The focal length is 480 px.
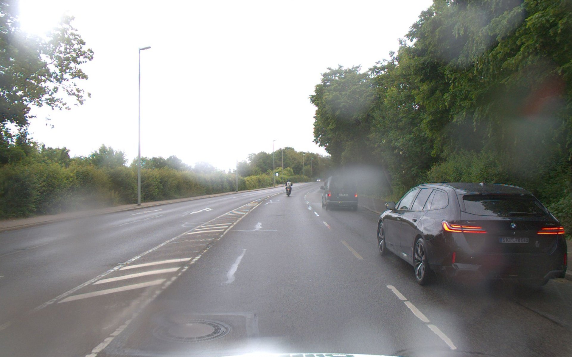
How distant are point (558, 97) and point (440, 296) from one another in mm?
6110

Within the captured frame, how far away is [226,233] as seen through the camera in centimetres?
1398

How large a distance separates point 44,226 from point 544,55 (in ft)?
57.2

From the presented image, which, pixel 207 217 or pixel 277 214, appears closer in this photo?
pixel 207 217

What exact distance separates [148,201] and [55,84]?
61.9 ft

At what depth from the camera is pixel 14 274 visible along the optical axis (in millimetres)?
8193

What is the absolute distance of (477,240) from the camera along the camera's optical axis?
236 inches

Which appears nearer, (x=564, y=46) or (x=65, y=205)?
(x=564, y=46)

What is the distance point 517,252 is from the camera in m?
5.51

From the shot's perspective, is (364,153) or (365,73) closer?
(365,73)

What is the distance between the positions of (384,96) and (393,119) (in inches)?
58.7

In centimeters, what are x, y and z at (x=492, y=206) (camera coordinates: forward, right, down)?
(604, 253, 38)

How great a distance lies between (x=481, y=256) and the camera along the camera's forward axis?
597 cm

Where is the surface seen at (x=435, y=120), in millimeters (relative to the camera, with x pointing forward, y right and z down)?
(19871, 5991, -2190)

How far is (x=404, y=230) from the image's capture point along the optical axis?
856 cm

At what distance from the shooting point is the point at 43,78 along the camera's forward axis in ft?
63.2

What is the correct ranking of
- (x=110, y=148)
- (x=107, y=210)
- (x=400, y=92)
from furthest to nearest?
1. (x=110, y=148)
2. (x=400, y=92)
3. (x=107, y=210)

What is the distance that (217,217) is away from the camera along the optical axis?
20.2m

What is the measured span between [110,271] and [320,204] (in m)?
18.0

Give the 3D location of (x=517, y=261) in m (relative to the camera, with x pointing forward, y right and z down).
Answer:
(5.50, 2.59, 0.94)

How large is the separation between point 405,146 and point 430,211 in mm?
20690

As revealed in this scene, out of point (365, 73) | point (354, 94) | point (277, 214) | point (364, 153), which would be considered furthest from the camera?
point (364, 153)

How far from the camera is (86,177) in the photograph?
27.7 m
